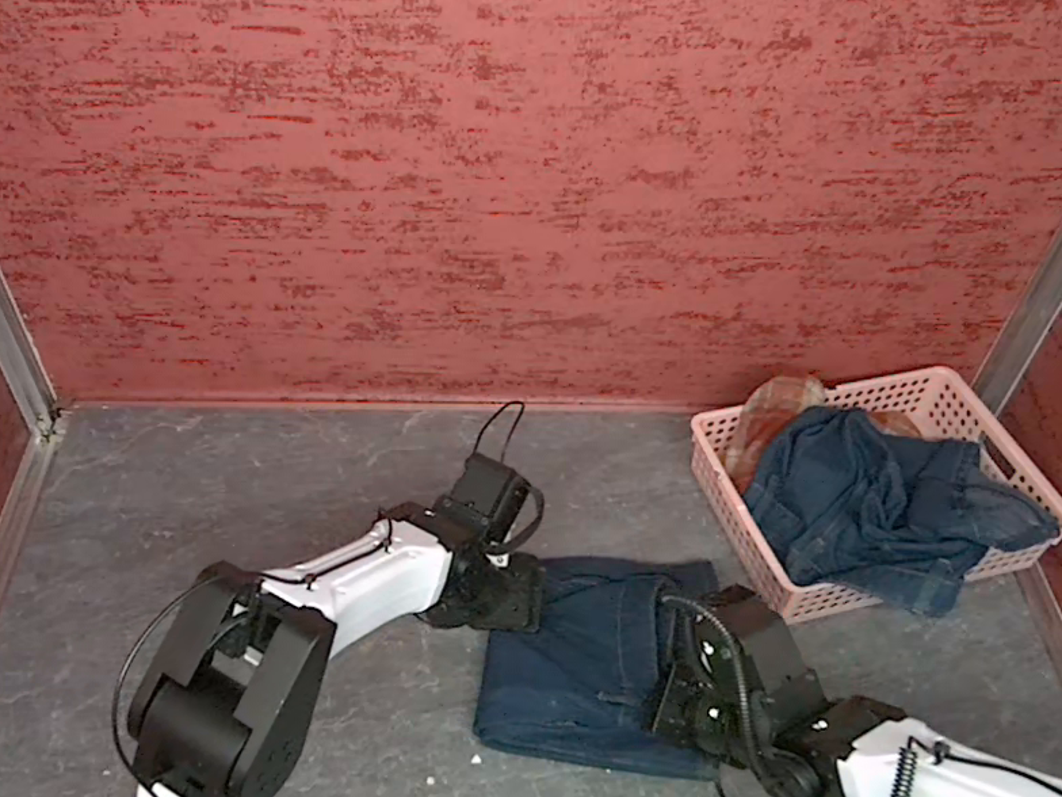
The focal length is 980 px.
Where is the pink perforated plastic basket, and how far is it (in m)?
(944, 410), 1.189 m
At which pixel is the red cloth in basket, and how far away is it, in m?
(779, 396), 1.110 m
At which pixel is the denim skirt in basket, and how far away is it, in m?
(844, 498), 1.040 m
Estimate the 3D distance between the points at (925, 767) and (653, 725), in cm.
25.2
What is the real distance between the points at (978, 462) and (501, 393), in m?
0.57
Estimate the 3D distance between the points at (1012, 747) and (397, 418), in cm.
76.3
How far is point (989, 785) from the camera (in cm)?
54.9
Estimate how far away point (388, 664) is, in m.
1.01
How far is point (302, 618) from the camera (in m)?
0.58
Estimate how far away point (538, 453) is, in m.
1.20
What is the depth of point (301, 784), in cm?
92.3
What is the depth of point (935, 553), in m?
0.96
